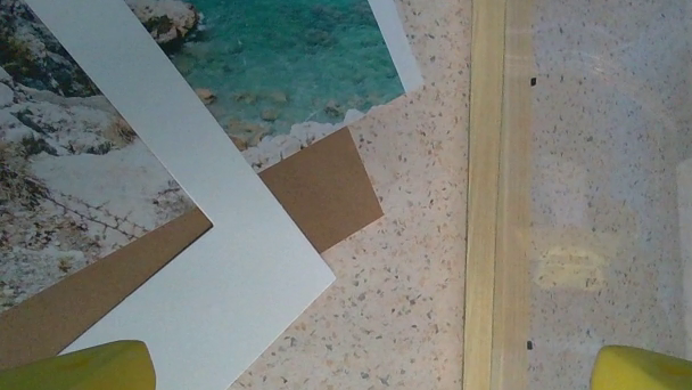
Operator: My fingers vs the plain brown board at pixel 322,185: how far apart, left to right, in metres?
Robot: I'd say 0.021 m to the left.
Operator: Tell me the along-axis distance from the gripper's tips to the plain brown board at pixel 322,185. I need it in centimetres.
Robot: 10.5 cm in the pointing direction.
